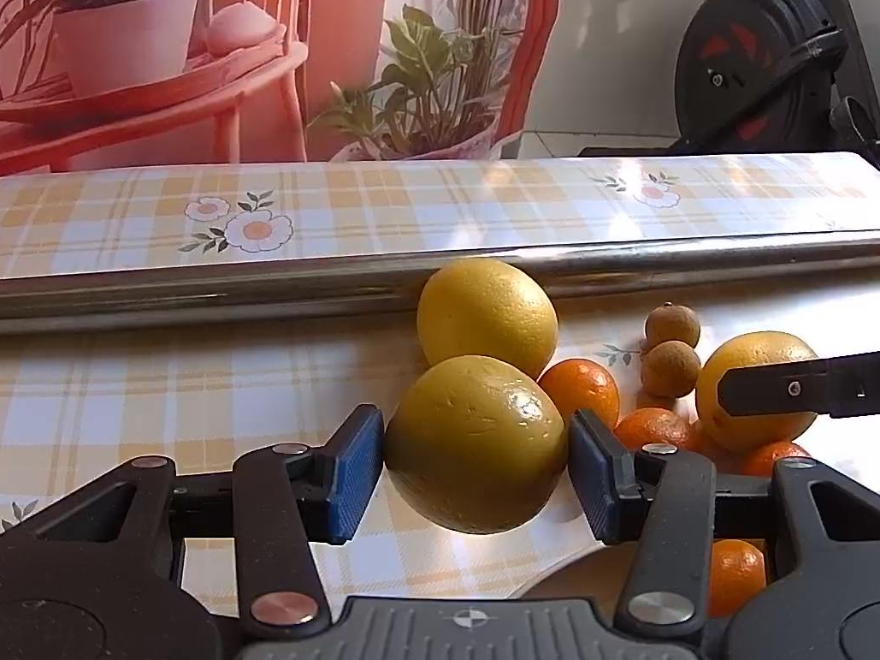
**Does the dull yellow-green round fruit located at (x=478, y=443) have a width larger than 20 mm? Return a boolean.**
True

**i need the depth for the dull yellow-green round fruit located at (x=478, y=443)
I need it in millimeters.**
134

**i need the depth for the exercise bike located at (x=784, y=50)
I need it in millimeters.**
1094

